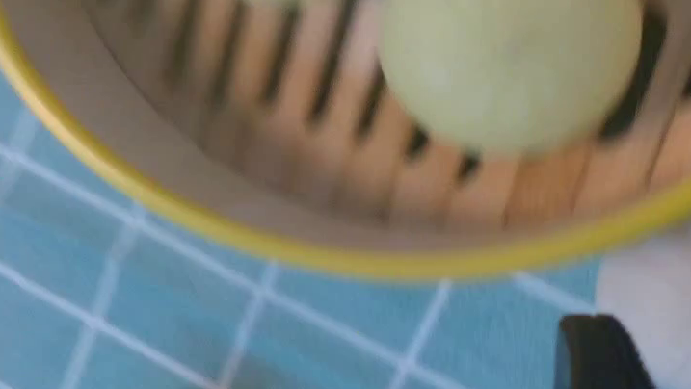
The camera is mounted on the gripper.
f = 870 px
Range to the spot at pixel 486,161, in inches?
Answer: Its depth is about 8.2 in.
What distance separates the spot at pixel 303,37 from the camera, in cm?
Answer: It's 22.1 cm away.
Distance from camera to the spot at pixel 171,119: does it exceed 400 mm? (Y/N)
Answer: N
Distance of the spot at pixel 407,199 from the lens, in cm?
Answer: The depth is 21.4 cm.
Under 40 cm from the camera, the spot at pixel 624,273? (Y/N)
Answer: Y
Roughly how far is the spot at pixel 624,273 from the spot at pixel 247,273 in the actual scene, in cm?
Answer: I get 11.7 cm.
